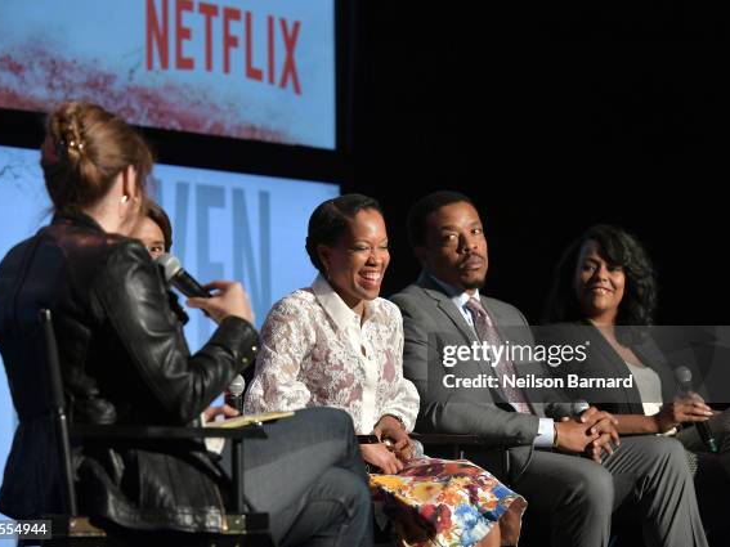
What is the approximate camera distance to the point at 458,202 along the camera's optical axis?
845 centimetres

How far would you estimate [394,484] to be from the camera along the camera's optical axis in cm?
651

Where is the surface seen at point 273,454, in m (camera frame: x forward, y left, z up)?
(5.50, 0.20, -0.40)

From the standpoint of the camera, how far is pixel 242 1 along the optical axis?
1100 cm

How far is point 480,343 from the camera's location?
821 cm

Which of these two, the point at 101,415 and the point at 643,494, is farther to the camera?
the point at 643,494

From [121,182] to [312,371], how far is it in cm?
196

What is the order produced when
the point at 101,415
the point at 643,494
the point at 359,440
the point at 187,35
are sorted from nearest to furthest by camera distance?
1. the point at 101,415
2. the point at 359,440
3. the point at 643,494
4. the point at 187,35

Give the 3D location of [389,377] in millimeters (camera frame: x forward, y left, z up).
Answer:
(7293, -71, -303)

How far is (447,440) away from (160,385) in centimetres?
246

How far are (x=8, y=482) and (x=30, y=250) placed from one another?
0.46 meters

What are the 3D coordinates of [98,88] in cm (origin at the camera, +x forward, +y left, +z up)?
(1029, 109, 76)

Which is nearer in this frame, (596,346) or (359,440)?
(359,440)

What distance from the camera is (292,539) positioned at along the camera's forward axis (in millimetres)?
5640

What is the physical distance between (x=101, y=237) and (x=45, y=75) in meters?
5.32

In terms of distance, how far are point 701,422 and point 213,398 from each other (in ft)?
12.1

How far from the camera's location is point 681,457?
8027 mm

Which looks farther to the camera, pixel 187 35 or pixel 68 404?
pixel 187 35

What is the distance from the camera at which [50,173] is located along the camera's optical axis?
510cm

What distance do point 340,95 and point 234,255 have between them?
3.89 ft

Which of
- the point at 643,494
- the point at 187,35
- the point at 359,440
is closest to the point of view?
the point at 359,440

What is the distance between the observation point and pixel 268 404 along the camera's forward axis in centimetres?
663

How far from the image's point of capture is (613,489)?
7.74m
